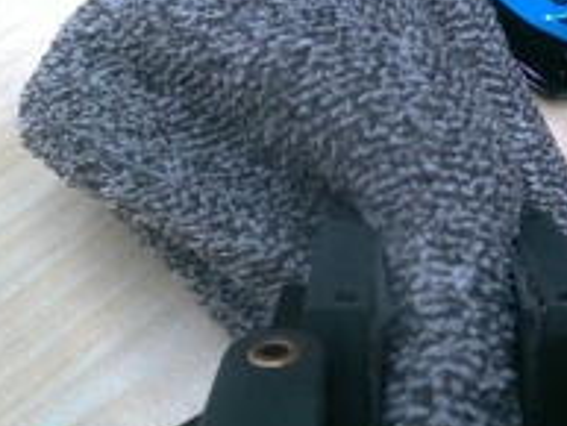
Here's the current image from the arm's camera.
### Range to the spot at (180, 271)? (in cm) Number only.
12.7

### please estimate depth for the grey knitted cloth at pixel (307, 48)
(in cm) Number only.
9.2

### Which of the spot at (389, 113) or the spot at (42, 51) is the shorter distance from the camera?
spot at (389, 113)

